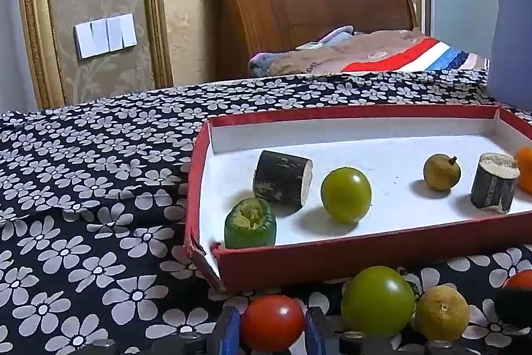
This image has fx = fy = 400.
If the red tomato at <273, 323> were picked up and set down at the red tray at <407, 242>, which way would it have moved across the image: left or right? Return JSON. -> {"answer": "right"}
To put the green tomato at <346, 194> where the brown fruit at <441, 172> is, should it go right or left in the photo? Return JSON. -> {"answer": "right"}
To get to the yellow fruit at <442, 313> in this view, which way must the red tomato at <273, 323> slide, left or right? Return JSON. -> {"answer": "right"}
If the red tomato at <273, 323> stays put, does the brown fruit at <441, 172> need a nudge closer to the camera or farther from the camera to meet it? Return JSON. -> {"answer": "closer"}
Suppose the red tray at <407, 242> doesn't move. Would the bed headboard at <307, 12> have to travel farther from the camera or closer to the camera to reach it? Return JSON. -> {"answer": "closer"}
Is the green tomato at <346, 194> less broad than 7 cm? Return JSON. -> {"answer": true}
